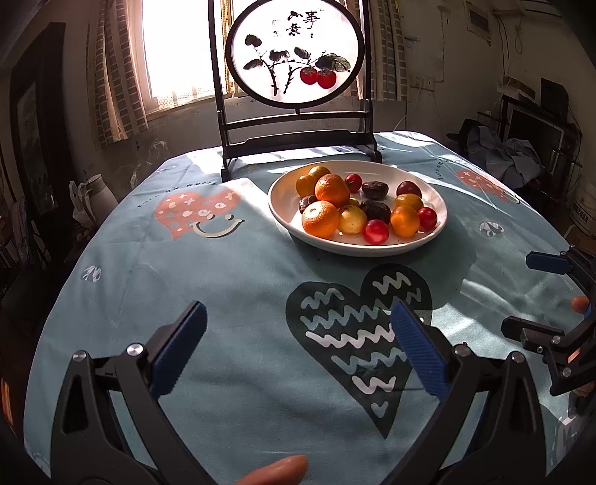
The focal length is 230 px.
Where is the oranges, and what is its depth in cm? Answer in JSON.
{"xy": [331, 190], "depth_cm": 27.1}
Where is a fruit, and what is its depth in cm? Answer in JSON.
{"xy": [357, 208], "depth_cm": 26.1}
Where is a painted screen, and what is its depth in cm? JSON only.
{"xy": [294, 52], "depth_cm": 37.7}
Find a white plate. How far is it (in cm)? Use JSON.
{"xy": [287, 186], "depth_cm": 35.7}
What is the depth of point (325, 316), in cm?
20.3
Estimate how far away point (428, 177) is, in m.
0.402
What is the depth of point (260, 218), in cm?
32.7
